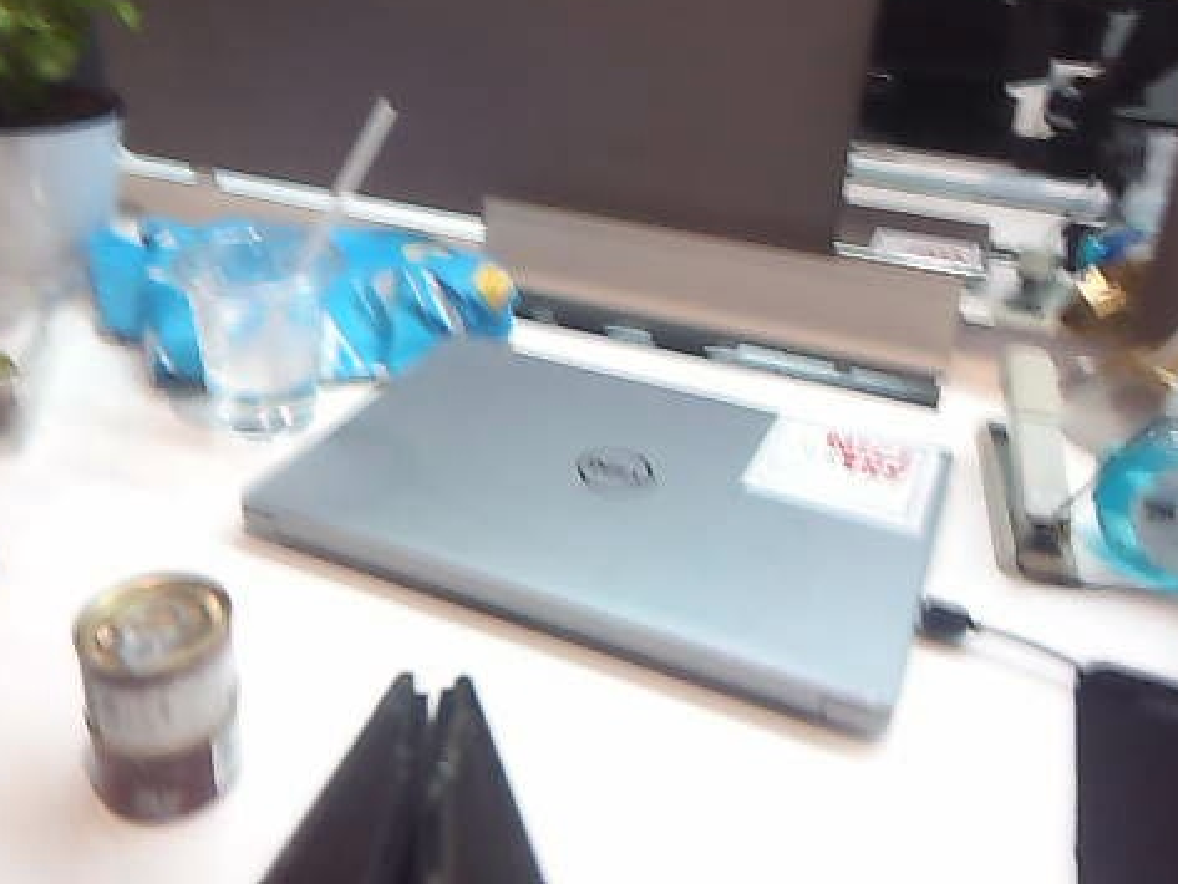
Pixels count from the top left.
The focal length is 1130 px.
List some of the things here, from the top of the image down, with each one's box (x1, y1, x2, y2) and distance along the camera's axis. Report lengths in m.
white straw: [299, 97, 398, 271], 0.633 m
blue plastic package: [87, 219, 516, 383], 0.772 m
clear drinking glass: [174, 227, 324, 436], 0.617 m
silver laptop: [244, 341, 946, 732], 0.542 m
small tin can: [75, 573, 237, 822], 0.396 m

